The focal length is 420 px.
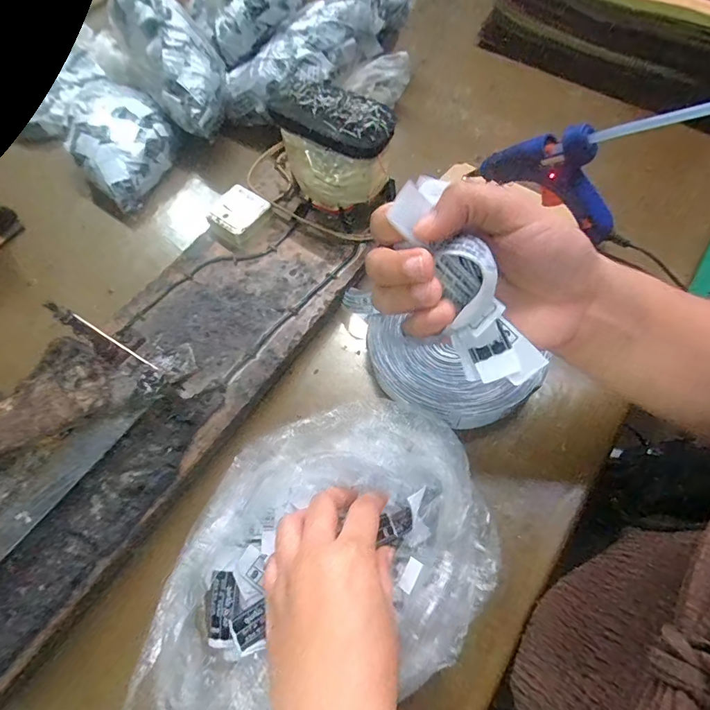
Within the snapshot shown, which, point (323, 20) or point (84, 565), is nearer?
point (84, 565)

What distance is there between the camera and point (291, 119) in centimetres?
32.3

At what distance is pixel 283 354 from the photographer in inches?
13.44

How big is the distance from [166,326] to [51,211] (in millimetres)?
252

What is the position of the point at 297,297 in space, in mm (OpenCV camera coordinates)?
(-50, -50, 363)

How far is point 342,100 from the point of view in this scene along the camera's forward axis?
315 mm

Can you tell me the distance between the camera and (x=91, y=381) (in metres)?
0.28

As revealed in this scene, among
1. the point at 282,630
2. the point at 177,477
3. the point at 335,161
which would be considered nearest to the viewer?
the point at 282,630

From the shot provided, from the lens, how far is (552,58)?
1.710ft

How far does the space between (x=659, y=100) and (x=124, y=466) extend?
678 mm

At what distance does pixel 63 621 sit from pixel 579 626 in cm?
32.4

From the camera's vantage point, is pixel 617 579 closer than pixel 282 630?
No

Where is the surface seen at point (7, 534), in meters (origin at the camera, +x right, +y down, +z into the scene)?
(-0.218, 0.113, 0.262)

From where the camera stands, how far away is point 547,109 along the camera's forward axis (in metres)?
0.54

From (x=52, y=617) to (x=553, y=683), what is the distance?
30.9cm

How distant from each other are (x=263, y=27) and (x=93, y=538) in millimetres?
511

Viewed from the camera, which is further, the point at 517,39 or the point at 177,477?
the point at 517,39

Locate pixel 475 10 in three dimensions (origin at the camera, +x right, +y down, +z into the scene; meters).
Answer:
(0.203, -0.576, 0.698)

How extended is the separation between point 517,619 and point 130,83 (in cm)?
64.8

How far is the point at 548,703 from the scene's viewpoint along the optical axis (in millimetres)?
239

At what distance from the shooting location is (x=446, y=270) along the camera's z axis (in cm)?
19.8

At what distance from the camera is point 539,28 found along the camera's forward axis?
504mm

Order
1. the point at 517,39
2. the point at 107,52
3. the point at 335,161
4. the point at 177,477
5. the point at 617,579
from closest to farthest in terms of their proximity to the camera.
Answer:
the point at 617,579 < the point at 177,477 < the point at 335,161 < the point at 107,52 < the point at 517,39
